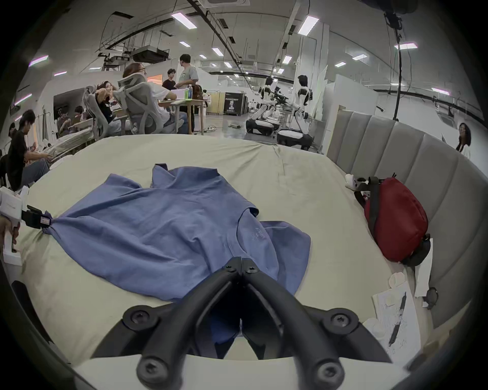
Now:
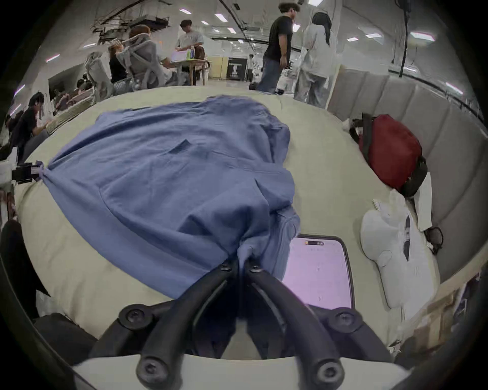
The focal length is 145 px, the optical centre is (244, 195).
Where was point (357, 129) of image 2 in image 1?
[363, 192]
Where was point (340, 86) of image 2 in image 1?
[340, 129]
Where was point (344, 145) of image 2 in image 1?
[351, 219]
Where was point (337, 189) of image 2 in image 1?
[340, 300]
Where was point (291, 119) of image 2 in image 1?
[297, 195]
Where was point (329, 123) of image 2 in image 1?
[332, 182]
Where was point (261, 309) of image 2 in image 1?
on the gripper
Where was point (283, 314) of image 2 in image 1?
on the gripper
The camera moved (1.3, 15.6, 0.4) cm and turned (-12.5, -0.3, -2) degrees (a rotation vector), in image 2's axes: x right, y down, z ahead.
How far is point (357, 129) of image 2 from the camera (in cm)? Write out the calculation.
Match in image 1: (363, 192)
Lens distortion: too large to triangulate
Depth ≈ 39.5 cm
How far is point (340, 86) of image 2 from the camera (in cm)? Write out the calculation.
Match in image 1: (340, 129)
Lens distortion: too large to triangulate
Depth ≈ 59.6 cm
